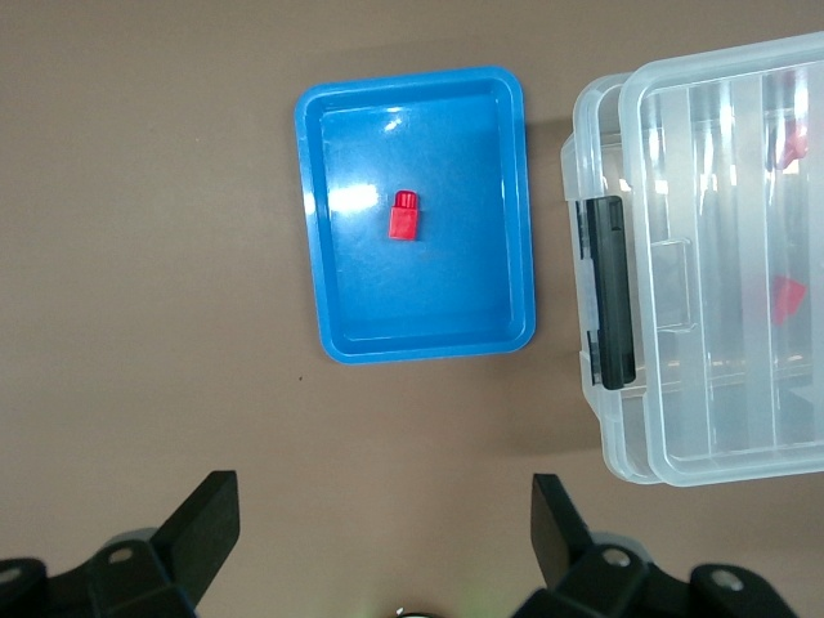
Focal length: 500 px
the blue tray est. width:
26 cm
